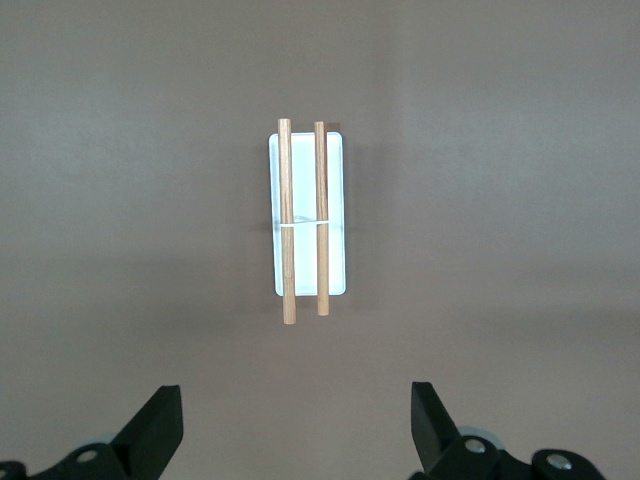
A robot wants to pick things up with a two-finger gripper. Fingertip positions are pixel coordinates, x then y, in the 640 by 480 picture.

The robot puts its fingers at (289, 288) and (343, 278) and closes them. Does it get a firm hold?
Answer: No

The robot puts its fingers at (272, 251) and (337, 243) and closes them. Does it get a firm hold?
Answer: Yes

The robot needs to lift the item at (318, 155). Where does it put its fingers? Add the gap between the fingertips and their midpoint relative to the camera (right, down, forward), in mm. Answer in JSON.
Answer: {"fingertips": [[309, 213], [310, 233]], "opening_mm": 25, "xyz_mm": [-16, -26, 482]}

